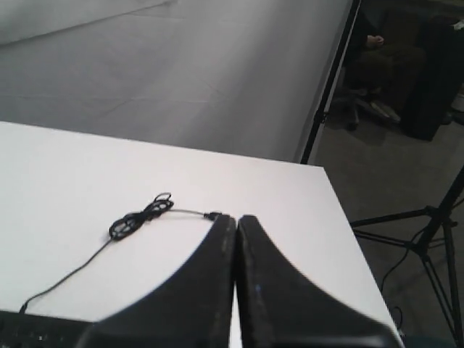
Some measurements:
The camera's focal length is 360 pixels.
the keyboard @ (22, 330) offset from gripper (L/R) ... left 17.8 centimetres
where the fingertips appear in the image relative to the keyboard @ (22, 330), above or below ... above
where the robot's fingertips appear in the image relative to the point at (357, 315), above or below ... above
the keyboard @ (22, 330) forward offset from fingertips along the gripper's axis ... 13.7 centimetres
